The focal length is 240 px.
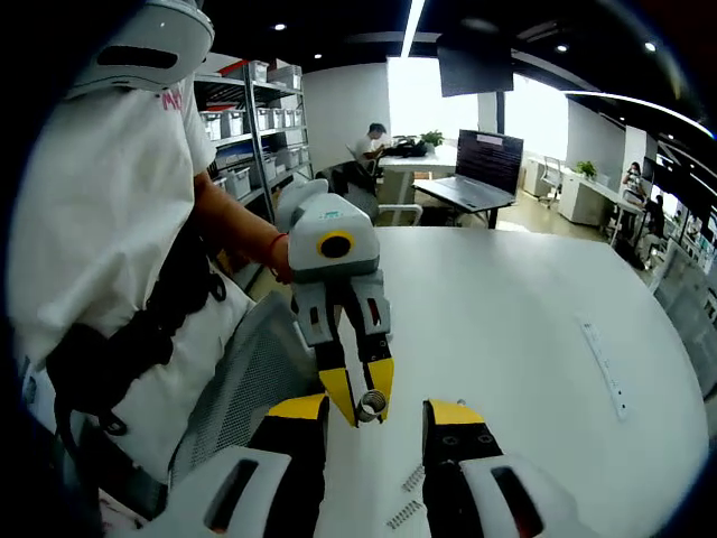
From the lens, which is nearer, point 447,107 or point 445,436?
point 445,436

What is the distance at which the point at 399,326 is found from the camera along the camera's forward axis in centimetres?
45.9

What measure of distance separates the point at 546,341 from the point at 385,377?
419mm

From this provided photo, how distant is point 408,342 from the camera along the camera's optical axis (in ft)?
1.400

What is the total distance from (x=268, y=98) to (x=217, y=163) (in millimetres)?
1189

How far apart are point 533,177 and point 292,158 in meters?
3.868

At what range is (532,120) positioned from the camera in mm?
2699

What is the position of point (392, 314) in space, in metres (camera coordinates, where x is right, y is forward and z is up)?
(0.049, 0.485, -0.056)

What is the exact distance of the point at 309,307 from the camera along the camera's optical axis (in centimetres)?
19.4

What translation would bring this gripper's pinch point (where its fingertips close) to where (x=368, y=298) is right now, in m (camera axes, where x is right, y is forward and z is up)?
(-0.005, 0.078, 0.052)

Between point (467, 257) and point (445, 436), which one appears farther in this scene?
point (467, 257)

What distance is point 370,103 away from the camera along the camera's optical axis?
9.918ft

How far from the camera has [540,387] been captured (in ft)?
1.027

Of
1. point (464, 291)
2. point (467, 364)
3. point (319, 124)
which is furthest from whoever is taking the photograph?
point (319, 124)

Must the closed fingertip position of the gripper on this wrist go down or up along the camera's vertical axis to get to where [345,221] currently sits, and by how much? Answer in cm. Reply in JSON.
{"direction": "up", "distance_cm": 10.9}

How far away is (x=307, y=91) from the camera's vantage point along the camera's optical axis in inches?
114.28

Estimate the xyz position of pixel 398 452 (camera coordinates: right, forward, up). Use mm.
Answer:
(41, 274, -231)

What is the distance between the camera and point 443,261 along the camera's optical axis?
61.9cm

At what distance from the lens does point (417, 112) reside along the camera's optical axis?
3071 millimetres

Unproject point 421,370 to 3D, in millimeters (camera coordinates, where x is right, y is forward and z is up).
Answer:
(89, 379, -141)

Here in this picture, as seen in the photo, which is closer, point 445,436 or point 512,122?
point 445,436

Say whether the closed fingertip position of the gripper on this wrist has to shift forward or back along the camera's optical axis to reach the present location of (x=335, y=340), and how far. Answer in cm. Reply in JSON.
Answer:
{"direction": "forward", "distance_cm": 5.9}

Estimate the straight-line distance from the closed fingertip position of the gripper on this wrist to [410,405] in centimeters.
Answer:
24.6

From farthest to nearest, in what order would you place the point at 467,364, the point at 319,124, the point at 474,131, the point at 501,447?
1. the point at 319,124
2. the point at 474,131
3. the point at 467,364
4. the point at 501,447

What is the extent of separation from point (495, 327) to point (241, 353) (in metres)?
0.458

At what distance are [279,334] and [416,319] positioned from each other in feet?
0.862

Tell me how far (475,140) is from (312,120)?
3.600m
